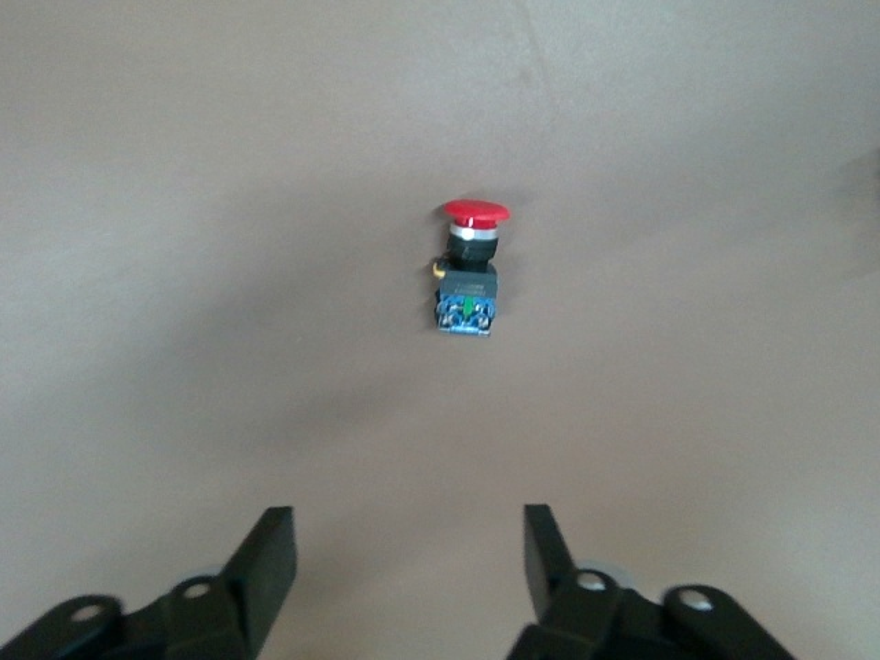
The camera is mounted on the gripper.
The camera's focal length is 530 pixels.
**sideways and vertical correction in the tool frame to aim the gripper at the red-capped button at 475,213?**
Move 3.1 cm to the right and 11.1 cm up.

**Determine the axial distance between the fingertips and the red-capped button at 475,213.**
I'd say 16.2 cm.

